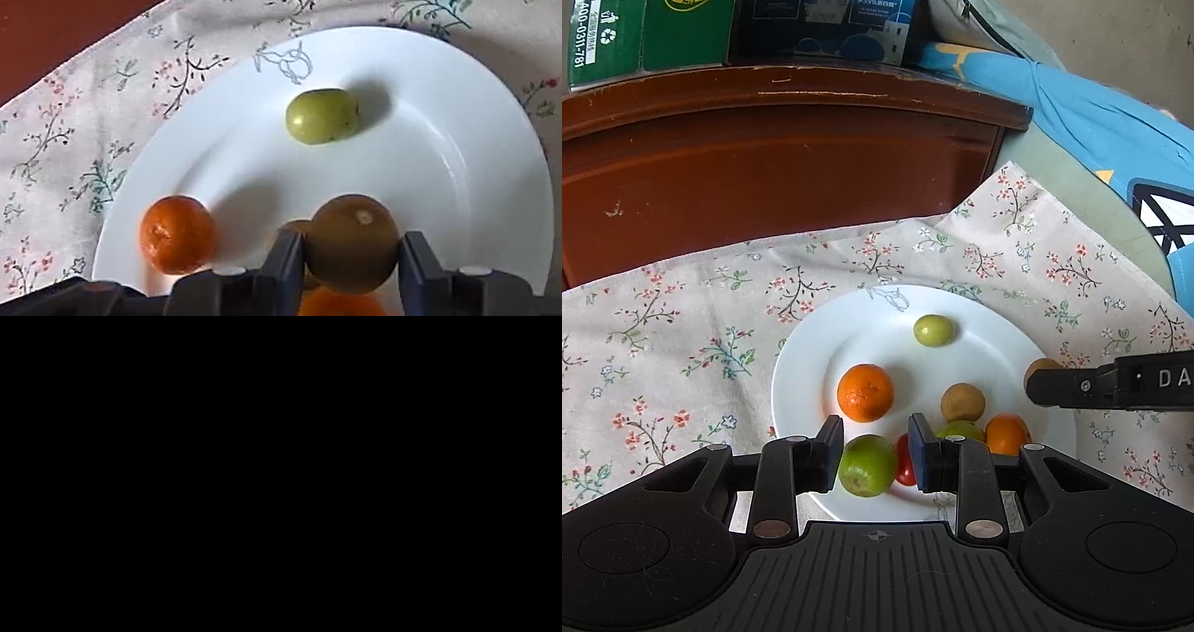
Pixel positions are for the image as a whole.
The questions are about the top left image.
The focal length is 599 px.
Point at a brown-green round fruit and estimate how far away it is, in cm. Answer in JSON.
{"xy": [353, 244], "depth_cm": 13.4}
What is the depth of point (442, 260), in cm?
20.3
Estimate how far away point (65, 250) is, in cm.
29.1
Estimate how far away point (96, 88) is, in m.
0.356
